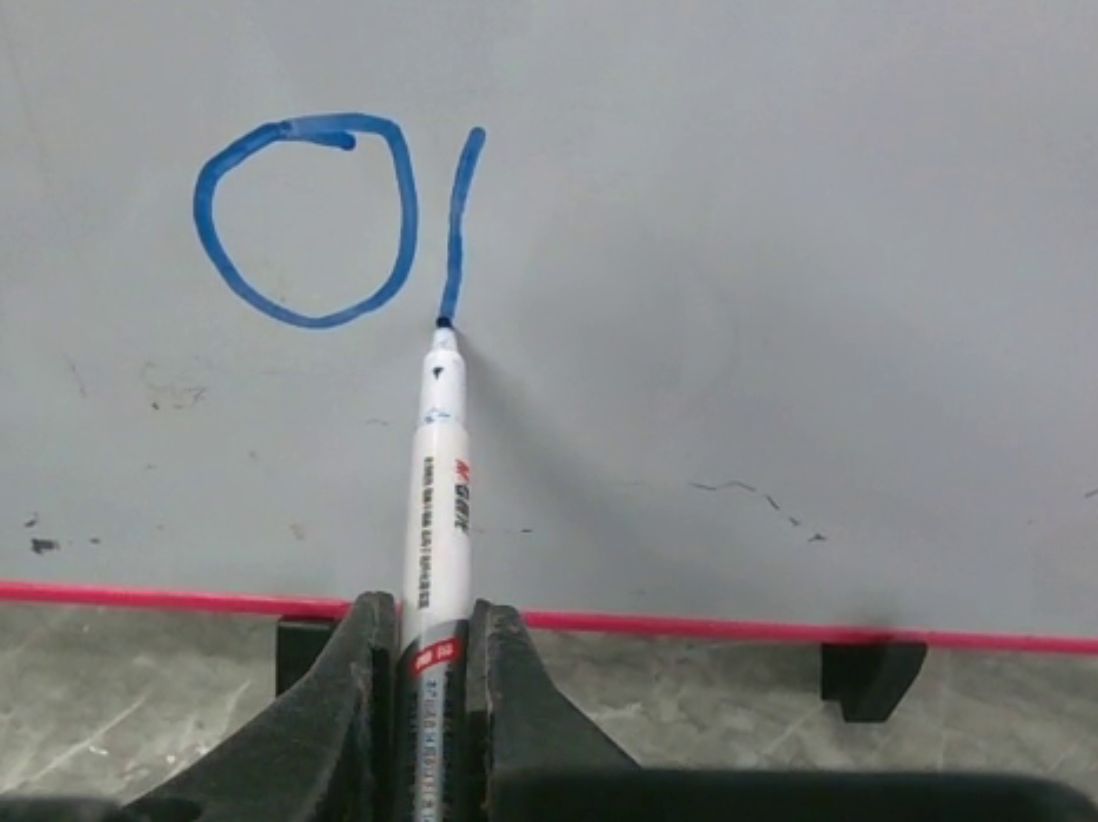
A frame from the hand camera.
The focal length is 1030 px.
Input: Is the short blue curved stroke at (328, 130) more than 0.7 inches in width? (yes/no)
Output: Yes.
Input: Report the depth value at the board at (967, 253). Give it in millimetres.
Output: 192 millimetres.
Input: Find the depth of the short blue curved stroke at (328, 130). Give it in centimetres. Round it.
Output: 16 centimetres.
